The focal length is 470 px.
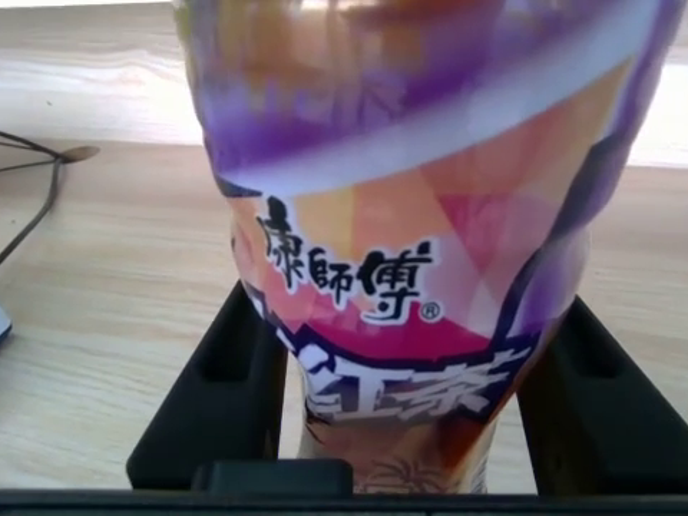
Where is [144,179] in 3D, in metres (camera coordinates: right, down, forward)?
(-0.197, -0.078, 0.471)

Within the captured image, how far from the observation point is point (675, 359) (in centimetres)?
23.8

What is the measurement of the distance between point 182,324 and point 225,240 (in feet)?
0.303

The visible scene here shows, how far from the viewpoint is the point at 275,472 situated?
0.061 metres

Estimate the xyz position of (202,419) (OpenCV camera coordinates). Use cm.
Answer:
(-2.2, 2.5, 7.4)

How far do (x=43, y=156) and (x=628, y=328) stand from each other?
0.597 m

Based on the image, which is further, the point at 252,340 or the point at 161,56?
the point at 161,56

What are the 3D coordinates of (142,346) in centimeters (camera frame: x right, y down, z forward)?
(-11.9, 5.2, 28.3)

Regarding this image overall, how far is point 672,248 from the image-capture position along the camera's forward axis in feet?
1.003

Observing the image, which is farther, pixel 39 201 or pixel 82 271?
pixel 39 201

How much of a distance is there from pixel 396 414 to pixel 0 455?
24.4 centimetres

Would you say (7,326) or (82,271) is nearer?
(7,326)

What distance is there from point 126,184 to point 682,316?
18.52 inches

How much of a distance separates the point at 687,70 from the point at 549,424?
1.258ft

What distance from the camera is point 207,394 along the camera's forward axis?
78 mm

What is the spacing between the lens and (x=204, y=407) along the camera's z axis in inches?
2.98

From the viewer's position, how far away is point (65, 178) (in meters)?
0.494

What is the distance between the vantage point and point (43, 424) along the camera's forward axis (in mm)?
245

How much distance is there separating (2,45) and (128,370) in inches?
18.50

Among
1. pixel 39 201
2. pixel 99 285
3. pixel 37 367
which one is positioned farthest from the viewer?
pixel 39 201

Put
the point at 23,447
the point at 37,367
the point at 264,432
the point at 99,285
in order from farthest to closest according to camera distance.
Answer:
the point at 99,285, the point at 37,367, the point at 23,447, the point at 264,432

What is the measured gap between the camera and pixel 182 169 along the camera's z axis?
480 millimetres

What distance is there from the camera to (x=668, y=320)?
25.9 centimetres
